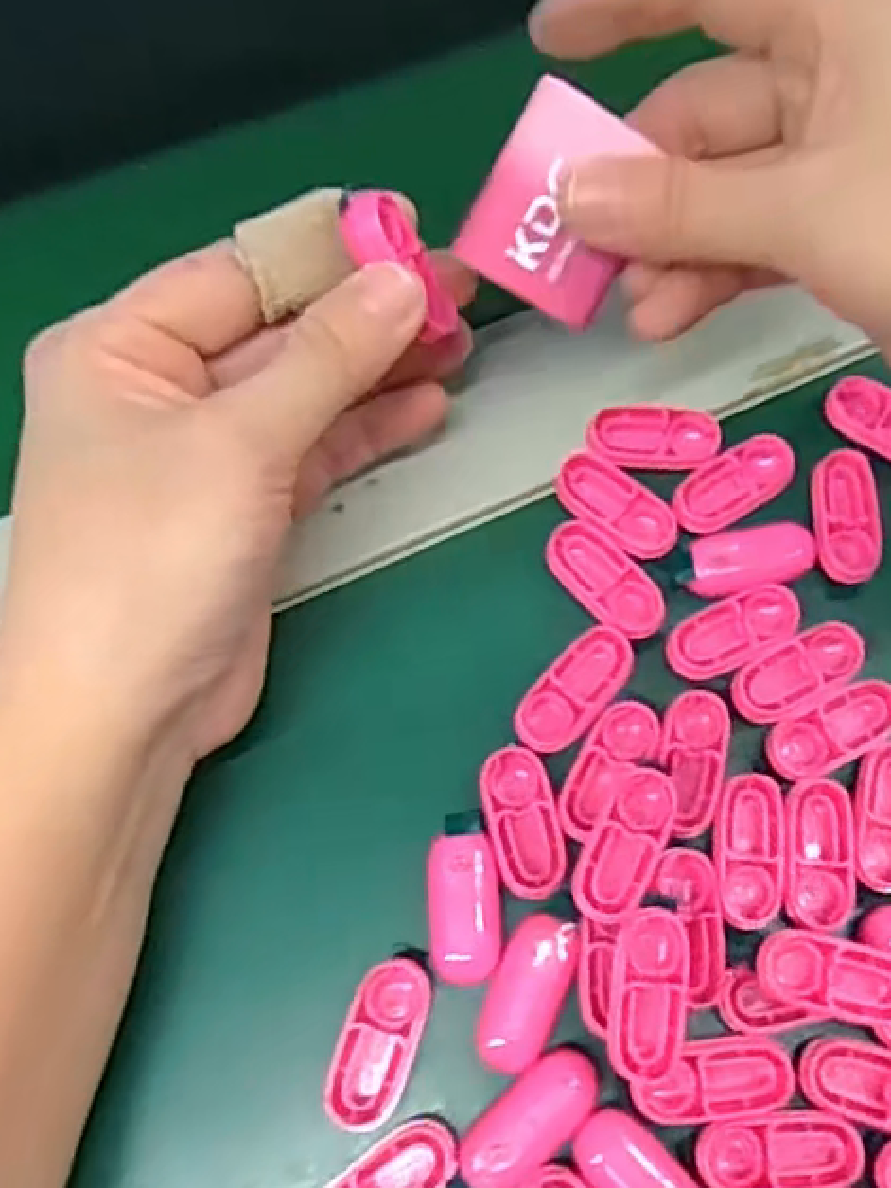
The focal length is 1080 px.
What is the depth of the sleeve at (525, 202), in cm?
23.0
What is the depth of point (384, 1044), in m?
0.228
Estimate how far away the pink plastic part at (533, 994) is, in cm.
23.5
